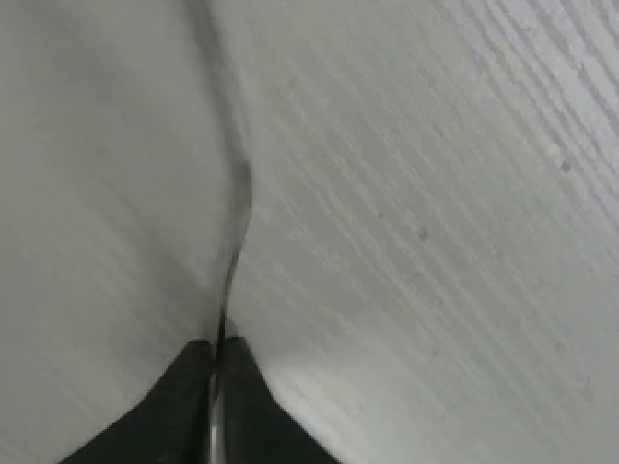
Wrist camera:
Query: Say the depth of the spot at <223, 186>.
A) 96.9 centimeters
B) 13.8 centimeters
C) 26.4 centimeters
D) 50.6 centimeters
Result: B)
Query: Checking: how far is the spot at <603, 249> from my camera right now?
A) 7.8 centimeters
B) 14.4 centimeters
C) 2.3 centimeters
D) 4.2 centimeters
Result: B)
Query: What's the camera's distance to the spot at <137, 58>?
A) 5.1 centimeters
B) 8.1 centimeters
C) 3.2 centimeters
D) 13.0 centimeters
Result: D)
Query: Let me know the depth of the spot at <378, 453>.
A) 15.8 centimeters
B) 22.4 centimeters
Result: A)
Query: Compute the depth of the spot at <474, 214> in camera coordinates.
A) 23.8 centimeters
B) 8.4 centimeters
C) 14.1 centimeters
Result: C)
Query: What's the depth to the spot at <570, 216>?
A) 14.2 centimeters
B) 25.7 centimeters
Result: A)
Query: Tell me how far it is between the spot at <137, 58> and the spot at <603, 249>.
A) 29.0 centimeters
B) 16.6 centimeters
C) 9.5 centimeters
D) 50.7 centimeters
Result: C)
